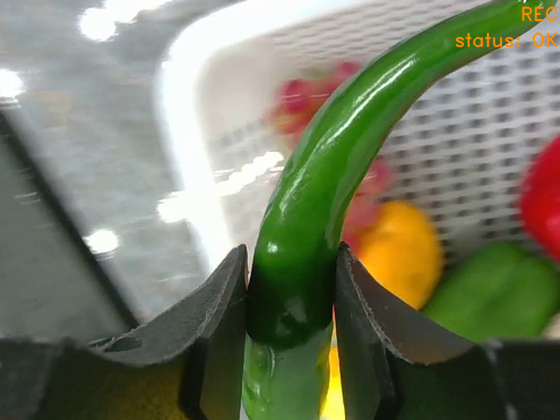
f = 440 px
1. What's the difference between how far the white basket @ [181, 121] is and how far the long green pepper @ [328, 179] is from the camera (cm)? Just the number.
7.3
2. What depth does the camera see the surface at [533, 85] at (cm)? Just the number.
25.3
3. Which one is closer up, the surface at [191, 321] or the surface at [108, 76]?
surface at [191, 321]
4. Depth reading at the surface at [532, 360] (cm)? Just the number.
3.3
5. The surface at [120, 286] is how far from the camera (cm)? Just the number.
35.4
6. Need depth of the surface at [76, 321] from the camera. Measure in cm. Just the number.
37.1
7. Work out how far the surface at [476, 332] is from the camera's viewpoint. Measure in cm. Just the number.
23.4
